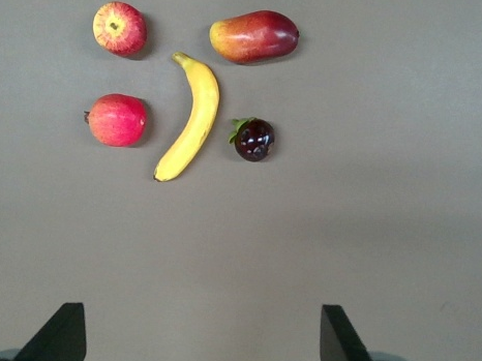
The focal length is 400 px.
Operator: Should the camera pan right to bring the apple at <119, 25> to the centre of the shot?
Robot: no
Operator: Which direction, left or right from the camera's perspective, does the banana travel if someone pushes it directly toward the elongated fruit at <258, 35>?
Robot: right
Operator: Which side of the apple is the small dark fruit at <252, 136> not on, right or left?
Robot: left
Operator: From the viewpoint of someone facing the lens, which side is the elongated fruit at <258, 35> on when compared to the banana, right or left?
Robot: left
